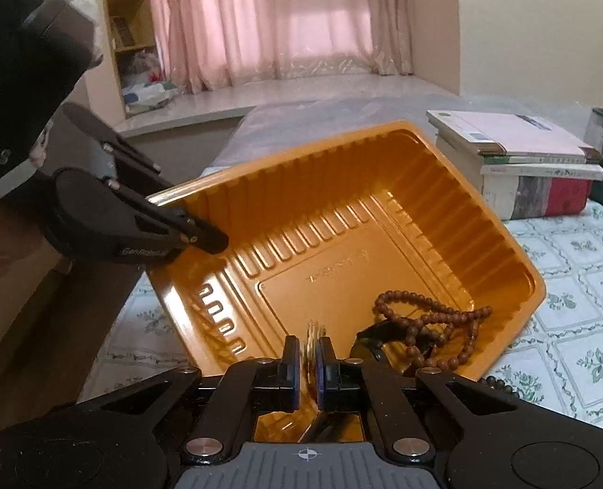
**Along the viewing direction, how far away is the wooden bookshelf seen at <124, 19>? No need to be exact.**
1576 millimeters

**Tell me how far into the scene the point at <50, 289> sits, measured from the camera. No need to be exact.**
1213 millimeters

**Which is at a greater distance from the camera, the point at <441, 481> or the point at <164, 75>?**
The point at <164, 75>

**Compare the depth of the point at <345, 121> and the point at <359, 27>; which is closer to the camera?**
The point at <345, 121>

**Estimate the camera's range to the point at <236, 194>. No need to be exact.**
243 millimeters

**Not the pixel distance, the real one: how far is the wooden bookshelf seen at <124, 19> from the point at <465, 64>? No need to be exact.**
1836 millimeters

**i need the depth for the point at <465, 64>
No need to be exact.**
1089 millimeters

